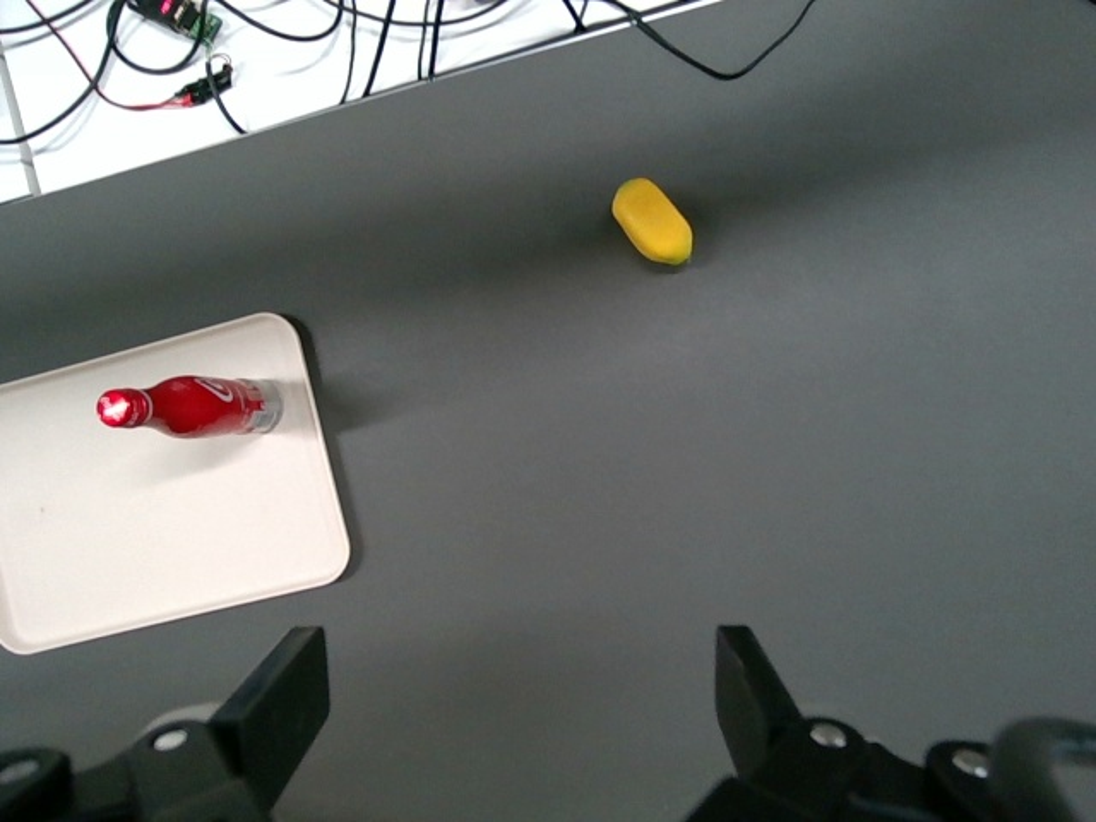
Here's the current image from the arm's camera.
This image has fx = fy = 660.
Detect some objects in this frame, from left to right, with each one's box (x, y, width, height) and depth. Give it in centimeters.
1. white tray: [0, 313, 349, 341]; 65.4 cm
2. red bottle: [98, 375, 185, 63]; 50.9 cm
3. yellow mango: [611, 178, 83, 87]; 56.2 cm

